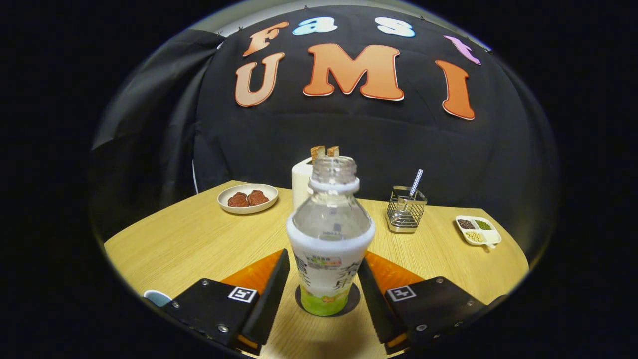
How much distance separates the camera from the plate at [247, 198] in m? 0.439 m
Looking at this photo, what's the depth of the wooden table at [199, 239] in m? 0.259 m
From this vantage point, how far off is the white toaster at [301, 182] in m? 0.282 m
